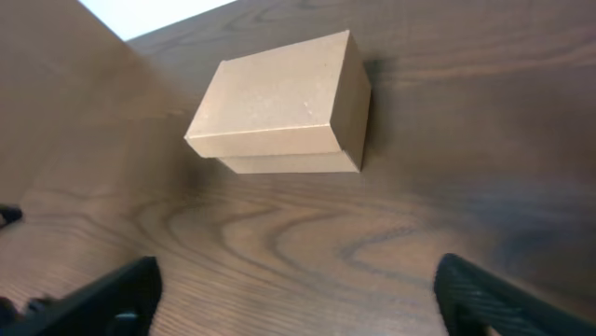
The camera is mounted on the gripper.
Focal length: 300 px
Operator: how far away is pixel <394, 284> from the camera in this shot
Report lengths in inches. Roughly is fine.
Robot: 11
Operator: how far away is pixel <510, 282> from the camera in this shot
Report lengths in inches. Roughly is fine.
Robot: 10
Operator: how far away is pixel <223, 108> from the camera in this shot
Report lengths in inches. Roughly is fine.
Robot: 15
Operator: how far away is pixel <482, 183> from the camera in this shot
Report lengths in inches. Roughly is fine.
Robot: 12
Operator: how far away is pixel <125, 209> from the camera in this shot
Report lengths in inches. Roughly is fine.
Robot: 22
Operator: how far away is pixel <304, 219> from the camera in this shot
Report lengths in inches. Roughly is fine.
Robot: 14
